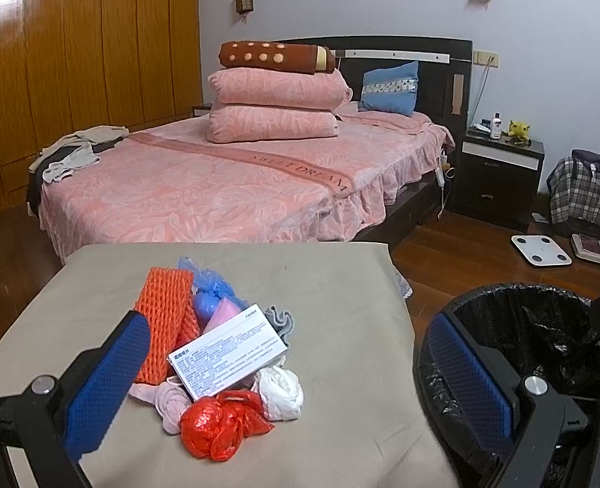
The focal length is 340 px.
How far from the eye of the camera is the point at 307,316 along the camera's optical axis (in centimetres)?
43.8

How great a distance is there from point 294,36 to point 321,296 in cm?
271.3

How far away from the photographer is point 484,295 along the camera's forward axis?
0.427m

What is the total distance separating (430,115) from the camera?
199.5cm

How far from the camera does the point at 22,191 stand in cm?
225.1

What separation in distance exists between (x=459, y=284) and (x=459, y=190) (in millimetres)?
739

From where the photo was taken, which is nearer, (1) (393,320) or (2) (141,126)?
(1) (393,320)

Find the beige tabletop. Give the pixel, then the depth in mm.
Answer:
[332, 467], 252 mm

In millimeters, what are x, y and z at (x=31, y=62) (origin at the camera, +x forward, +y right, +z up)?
(1891, -2291, 1498)

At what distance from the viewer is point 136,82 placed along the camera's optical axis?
282.0cm

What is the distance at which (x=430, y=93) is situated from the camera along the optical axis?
1936 mm

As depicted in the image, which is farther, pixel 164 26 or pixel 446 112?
pixel 164 26

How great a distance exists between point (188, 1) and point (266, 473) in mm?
4016

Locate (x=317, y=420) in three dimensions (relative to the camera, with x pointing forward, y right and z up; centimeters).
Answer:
(29.9, 1.8, -17.1)

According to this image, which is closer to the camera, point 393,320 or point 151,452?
point 151,452

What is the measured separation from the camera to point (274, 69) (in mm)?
1377

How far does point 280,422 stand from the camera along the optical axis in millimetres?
297

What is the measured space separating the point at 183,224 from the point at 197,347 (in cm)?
53.0
